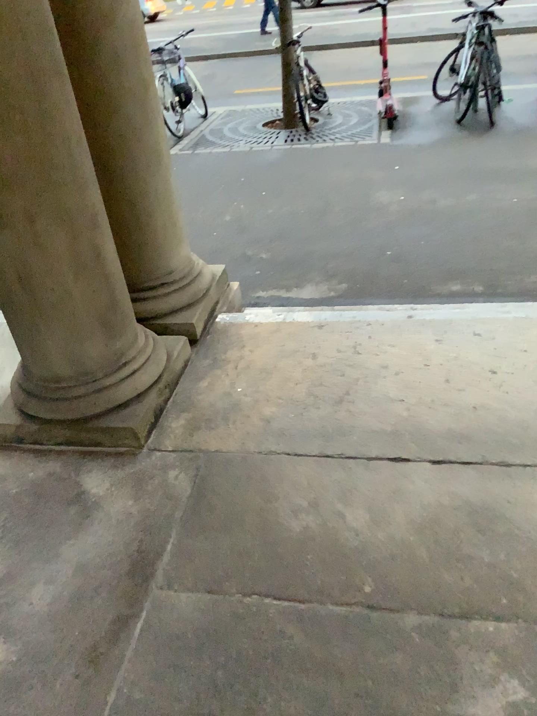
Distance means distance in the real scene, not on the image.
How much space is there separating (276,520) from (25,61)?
1398mm

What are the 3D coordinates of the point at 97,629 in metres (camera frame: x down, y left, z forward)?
(0.69, 0.42, 1.46)

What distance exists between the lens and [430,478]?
174 cm

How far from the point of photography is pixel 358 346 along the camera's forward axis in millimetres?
2400

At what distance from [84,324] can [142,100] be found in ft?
2.96

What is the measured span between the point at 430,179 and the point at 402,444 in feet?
11.2

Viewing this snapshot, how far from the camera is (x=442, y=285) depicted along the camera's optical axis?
318 centimetres

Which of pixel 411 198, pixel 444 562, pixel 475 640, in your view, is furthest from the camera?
pixel 411 198

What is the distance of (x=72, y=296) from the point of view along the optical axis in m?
1.85

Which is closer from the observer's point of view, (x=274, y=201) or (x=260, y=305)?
(x=260, y=305)

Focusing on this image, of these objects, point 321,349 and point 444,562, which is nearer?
point 444,562

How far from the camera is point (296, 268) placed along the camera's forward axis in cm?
355

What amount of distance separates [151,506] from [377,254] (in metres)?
2.33

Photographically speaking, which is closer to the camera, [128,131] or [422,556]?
[422,556]

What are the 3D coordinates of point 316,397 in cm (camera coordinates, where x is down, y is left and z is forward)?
(17, -18, 214)

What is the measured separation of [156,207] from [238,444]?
3.45ft

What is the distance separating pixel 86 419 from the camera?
6.64ft

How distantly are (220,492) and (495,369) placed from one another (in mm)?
1090

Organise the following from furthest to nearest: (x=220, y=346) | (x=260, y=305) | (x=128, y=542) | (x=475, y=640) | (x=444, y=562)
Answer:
(x=260, y=305) > (x=220, y=346) > (x=128, y=542) > (x=444, y=562) > (x=475, y=640)

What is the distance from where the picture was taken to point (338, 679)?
4.24ft

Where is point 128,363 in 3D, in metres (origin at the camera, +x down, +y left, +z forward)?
(0.05, 0.48, 2.06)

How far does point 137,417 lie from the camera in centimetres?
203

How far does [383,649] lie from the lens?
1.34 metres
